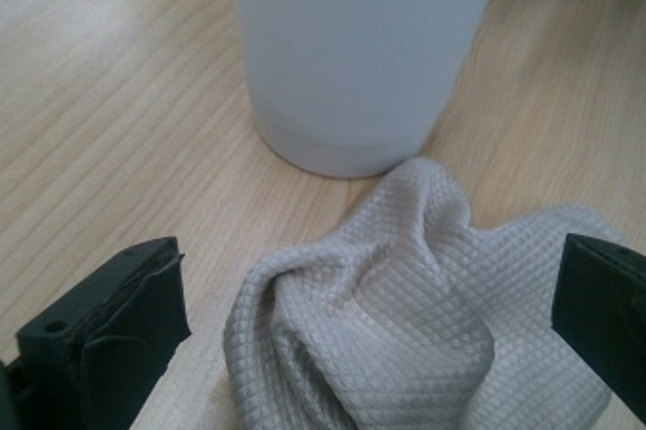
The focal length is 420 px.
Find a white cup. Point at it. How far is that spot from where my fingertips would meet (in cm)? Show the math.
Where the fingertips would meet: pixel (362, 253), depth ~ 11.2 cm
White cup: pixel (354, 62), depth ~ 12.2 cm
Forward = object depth - fingertip depth = 12.2 - 11.2 = 1.0 cm
Right of the fingertips ~ -0.1 cm
Down from the fingertips ~ -5.6 cm
Straight-line distance = sqrt(forward**2 + right**2 + down**2) = sqrt(1.0**2 + (-0.1)**2 + (-5.6)**2) = 5.7 cm
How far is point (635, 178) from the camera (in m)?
0.183
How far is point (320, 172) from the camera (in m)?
0.169
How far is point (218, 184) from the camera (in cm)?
16.8
